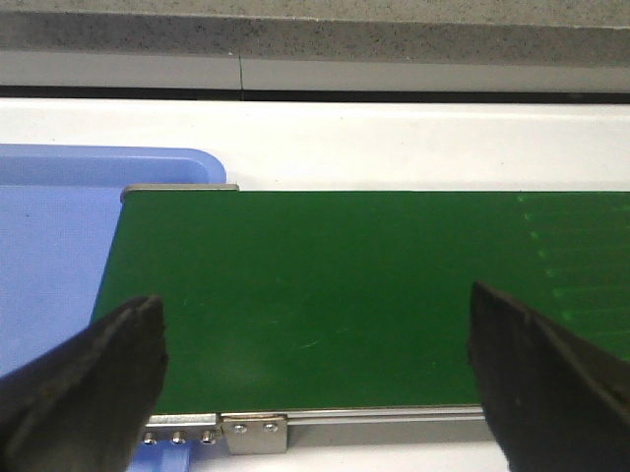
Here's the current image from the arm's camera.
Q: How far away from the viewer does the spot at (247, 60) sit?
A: Approx. 472 millimetres
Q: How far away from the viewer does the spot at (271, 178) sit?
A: Approx. 439 millimetres
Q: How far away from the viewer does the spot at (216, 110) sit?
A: Approx. 495 millimetres
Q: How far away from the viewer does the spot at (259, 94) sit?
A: Approx. 513 millimetres
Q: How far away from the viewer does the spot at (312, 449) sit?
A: Approx. 302 millimetres
